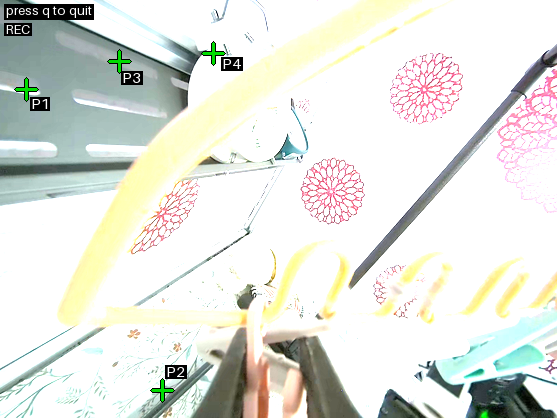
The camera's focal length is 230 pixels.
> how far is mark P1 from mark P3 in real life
Approximately 0.071 m
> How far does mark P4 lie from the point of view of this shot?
Approximately 0.235 m
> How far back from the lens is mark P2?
Approximately 0.359 m
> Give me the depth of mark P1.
Approximately 0.136 m
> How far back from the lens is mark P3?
Approximately 0.187 m
